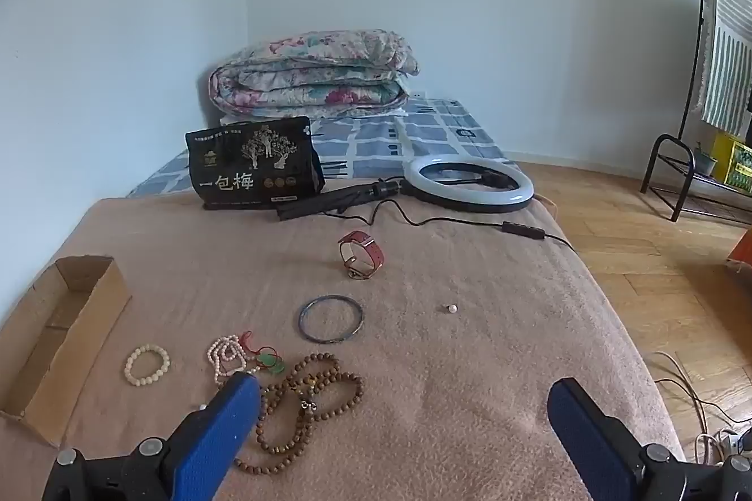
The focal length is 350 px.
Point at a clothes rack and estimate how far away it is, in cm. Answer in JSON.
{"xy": [682, 165], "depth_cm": 131.4}
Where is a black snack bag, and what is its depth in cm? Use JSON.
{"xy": [242, 165], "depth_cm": 52.2}
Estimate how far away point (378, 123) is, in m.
1.07
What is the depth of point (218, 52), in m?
1.05
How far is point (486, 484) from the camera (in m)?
0.23
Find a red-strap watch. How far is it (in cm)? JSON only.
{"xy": [362, 265], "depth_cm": 44.1}
